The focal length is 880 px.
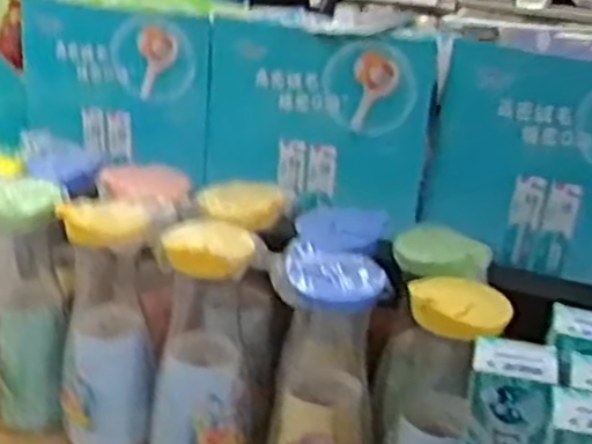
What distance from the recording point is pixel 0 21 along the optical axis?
100.0 cm

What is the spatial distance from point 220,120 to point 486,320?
14.92 inches

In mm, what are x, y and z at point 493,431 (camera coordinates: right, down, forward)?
(129, 137, 584)

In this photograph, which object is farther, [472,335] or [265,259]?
[265,259]

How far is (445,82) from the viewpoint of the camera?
0.84 m

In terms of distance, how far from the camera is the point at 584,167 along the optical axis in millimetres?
794

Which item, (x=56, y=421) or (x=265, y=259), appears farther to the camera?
(x=56, y=421)

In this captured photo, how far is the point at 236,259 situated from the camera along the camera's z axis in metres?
0.70

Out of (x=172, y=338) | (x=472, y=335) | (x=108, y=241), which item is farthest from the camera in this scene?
(x=172, y=338)

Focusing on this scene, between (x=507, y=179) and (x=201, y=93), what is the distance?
311 millimetres

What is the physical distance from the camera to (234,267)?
0.70m

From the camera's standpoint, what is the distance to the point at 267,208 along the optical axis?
76.1cm

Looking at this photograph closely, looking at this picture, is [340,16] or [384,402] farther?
[340,16]

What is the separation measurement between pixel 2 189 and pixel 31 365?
17.5cm

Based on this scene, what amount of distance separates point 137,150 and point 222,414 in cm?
32.3

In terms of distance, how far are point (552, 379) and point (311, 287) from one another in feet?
0.59

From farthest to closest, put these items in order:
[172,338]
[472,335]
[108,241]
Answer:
1. [172,338]
2. [108,241]
3. [472,335]

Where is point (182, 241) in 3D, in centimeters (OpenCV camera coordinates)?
(-8.8, 1.5, 67.9)

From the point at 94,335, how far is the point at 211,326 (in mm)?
105

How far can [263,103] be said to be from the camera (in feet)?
2.85

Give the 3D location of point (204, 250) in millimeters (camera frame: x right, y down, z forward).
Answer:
(-70, 21, 667)

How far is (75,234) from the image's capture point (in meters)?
0.73

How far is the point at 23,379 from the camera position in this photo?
31.87 inches
